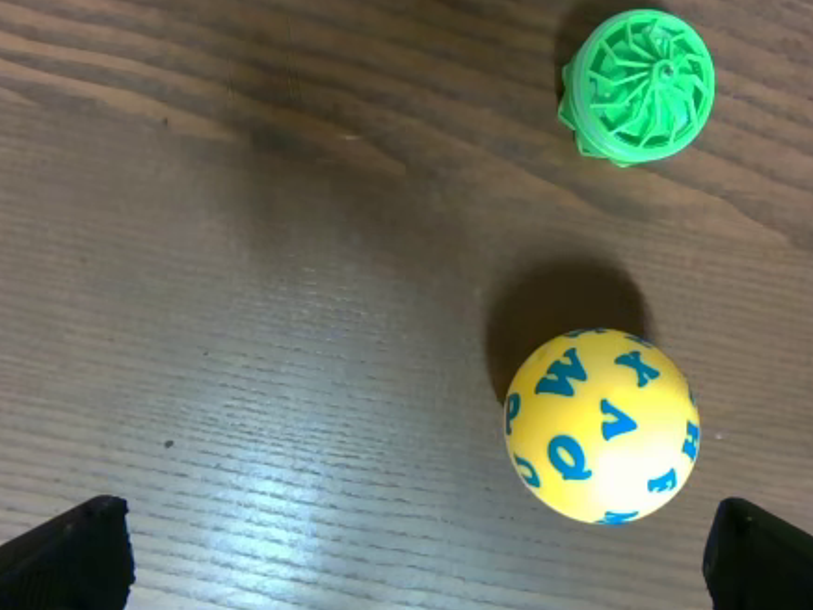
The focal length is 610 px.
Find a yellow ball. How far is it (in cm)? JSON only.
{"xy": [601, 417], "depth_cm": 18.2}
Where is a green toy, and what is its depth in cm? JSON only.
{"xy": [639, 75], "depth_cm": 20.6}
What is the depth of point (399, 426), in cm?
23.8
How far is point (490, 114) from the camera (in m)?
0.23
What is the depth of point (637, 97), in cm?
20.6
